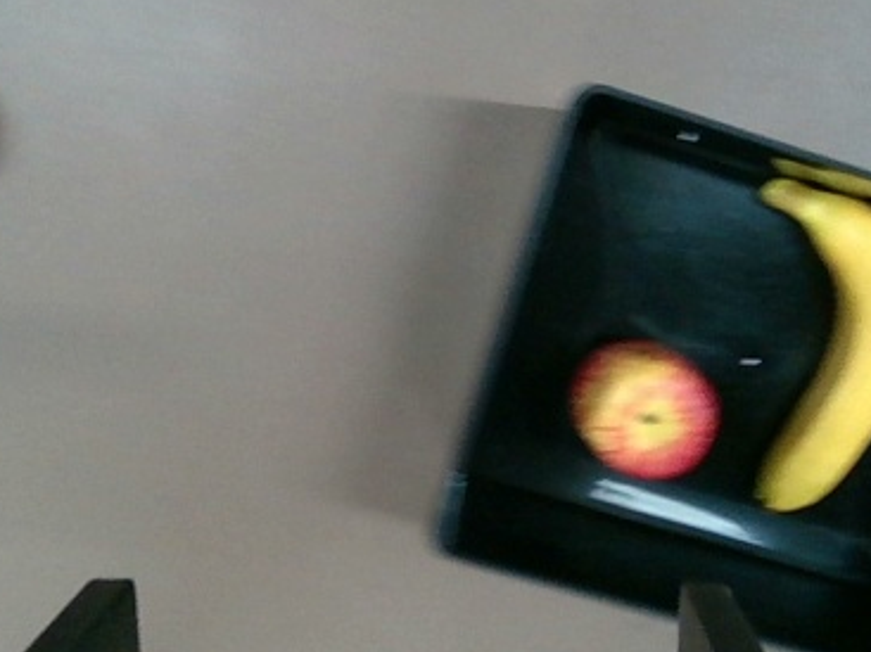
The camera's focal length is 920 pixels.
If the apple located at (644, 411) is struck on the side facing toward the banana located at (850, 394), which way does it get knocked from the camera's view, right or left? Left
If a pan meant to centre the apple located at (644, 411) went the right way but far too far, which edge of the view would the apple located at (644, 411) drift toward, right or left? Left
